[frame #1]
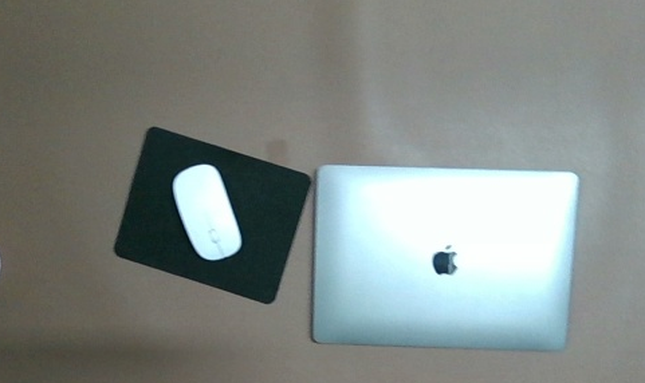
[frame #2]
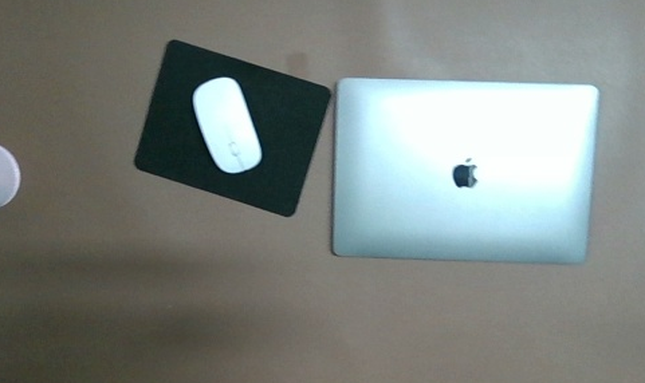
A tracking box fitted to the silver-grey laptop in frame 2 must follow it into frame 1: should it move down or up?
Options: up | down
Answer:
down
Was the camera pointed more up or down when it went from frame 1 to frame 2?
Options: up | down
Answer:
down
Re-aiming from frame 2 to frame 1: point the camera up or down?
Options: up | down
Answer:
up
